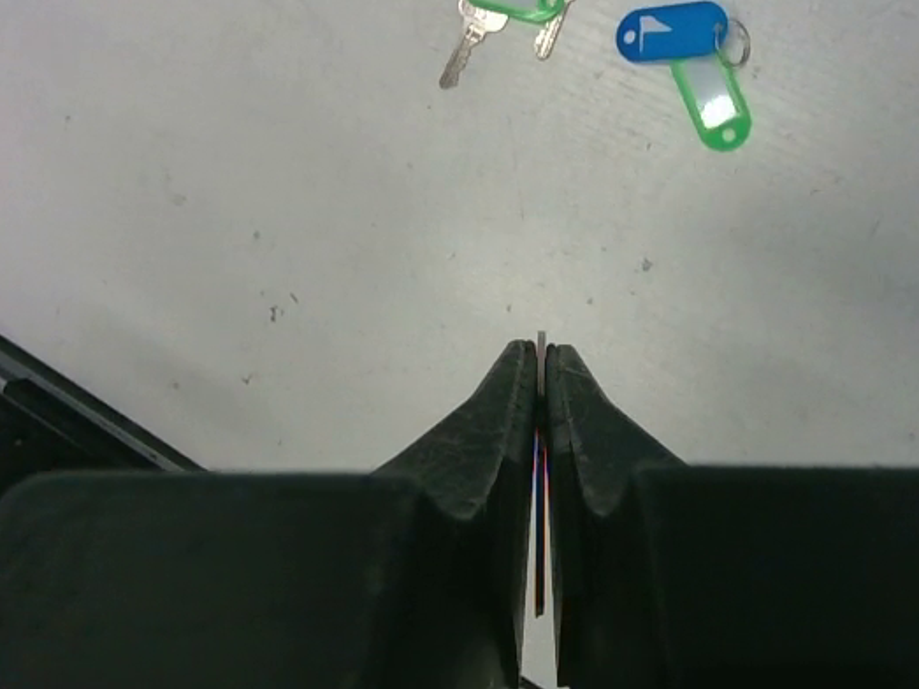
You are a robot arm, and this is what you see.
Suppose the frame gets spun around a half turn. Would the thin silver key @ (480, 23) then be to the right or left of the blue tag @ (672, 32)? Right
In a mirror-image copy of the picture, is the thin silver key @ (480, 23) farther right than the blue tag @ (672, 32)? Yes
